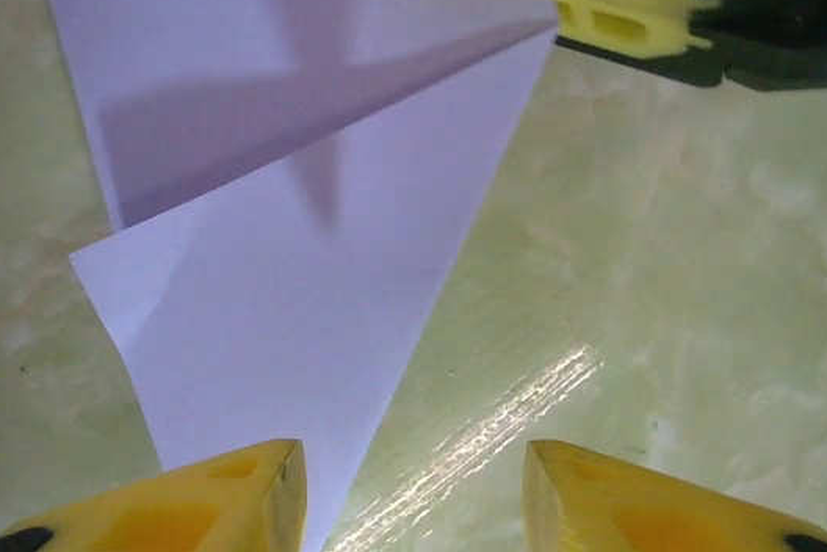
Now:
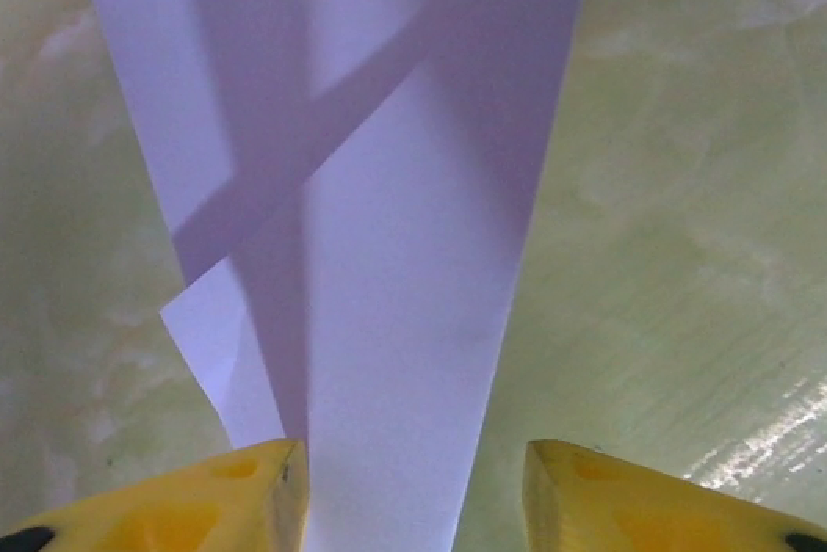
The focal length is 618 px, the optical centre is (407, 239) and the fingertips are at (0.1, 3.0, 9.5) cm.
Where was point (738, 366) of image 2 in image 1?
[544, 319]
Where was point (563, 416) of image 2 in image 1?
[428, 348]
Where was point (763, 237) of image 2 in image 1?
[567, 235]
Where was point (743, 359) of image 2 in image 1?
[547, 315]
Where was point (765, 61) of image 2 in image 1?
[579, 119]
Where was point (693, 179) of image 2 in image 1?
[531, 188]
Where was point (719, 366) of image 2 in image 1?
[533, 318]
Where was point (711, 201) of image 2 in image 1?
[540, 205]
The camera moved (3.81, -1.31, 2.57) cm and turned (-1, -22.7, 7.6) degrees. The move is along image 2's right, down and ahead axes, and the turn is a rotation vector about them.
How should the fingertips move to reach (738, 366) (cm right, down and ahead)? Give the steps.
In image 1: (544, 319)
Lens distortion: small
Without the rotation = (544, 319) rotated by (1, 22.7, -7.6) degrees = (853, 282)
Disparity in x = 853 − 738 = 115 px
Pixels from centre = 853 − 407 = 446 px
Depth = (focal length × move right − pixels from centre × move ahead) ÷ disparity = (618 × 3.81 − 446 × 2.57) ÷ 115 = (2354.58 − 1146.22) ÷ 115 = 1208.36 ÷ 115 = 10.5 cm
Right of the camera = (x − centre x) × depth ÷ focal length = (738 − 407) × 10.5 ÷ 618 = 5.6 cm
Down from the camera = (y − centre y) × depth ÷ focal length = (366 − 239) × 10.5 ÷ 618 = 2.2 cm
Offset = (right, down, depth) − fingertips = (5.6, 2.2, 10.5) − (0.1, 3.0, 9.5) = (5.5, -0.8, 1.0) cm
Between the fingers? no
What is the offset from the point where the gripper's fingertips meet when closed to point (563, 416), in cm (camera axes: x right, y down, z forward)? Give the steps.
In image 1: (428, 348)
Lens distortion: small
Without the rotation = (428, 348) rotated by (1, 22.7, -7.6) degrees = (705, 326)
Disparity in x = 705 − 563 = 142 px
Pixels from centre = 705 − 407 = 298 px
Depth = (focal length × move right − pixels from centre × move ahead) ÷ disparity = (618 × 3.81 − 298 × 2.57) ÷ 142 = (2354.58 − 765.86) ÷ 142 = 1588.72 ÷ 142 = 11.2 cm
Right of the camera = (x − centre x) × depth ÷ focal length = (563 − 407) × 11.2 ÷ 618 = 2.8 cm
Down from the camera = (y − centre y) × depth ÷ focal length = (416 − 239) × 11.2 ÷ 618 = 3.2 cm
Offset = (right, down, depth) − fingertips = (2.8, 3.2, 11.2) − (0.1, 3.0, 9.5) = (2.7, 0.2, 1.7) cm
Between the fingers? maybe
